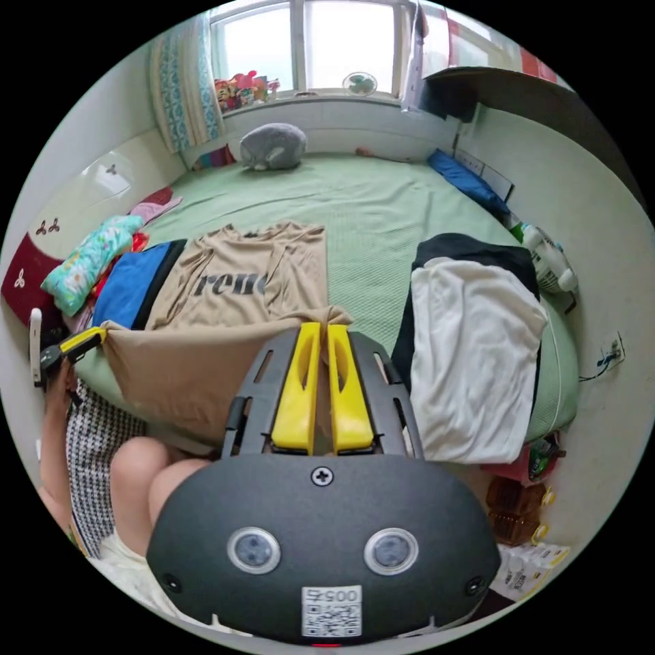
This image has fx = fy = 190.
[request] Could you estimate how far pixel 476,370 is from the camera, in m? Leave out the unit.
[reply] 0.190
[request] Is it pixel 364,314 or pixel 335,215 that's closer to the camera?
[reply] pixel 364,314
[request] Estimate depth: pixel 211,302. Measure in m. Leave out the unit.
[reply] 0.350
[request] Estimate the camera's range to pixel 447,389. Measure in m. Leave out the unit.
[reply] 0.177
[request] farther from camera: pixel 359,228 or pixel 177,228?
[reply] pixel 177,228
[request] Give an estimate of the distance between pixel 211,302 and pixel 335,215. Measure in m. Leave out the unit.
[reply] 0.391
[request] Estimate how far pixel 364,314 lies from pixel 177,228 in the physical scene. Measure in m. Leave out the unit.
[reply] 0.767
